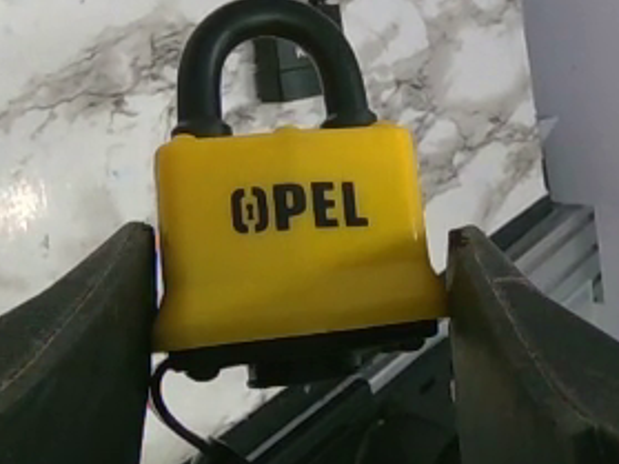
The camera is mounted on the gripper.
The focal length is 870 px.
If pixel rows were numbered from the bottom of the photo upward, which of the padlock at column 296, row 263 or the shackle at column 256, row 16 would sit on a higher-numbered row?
the shackle
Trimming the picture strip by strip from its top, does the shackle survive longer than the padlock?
no
